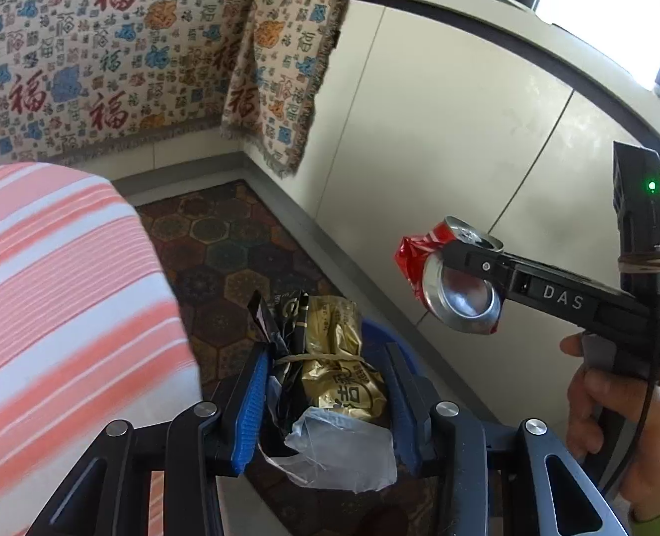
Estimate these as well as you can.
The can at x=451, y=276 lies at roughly 0.193 m from the camera.
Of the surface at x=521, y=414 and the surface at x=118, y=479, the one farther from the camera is the surface at x=521, y=414.
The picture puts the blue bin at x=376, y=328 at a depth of 0.494 m.
